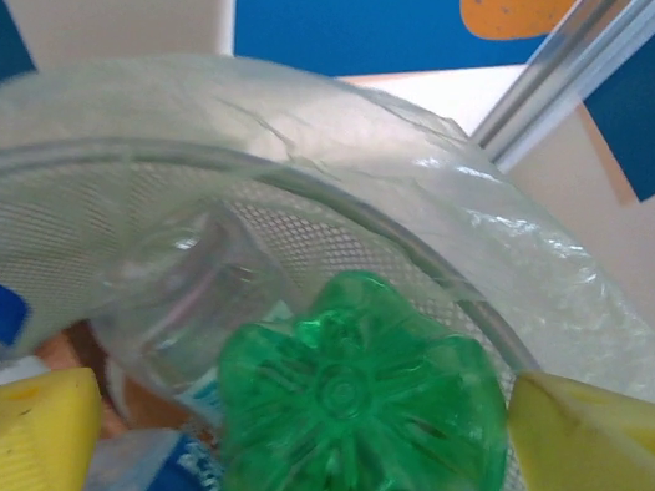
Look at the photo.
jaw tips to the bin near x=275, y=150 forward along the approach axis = 6.7 centimetres
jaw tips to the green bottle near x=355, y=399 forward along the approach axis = 0.6 centimetres
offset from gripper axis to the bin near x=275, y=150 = 0.8 centimetres to the left / 2.6 centimetres up
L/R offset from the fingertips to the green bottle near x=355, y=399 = 1.1 centimetres to the right
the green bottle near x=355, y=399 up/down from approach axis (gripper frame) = 0.7 centimetres down
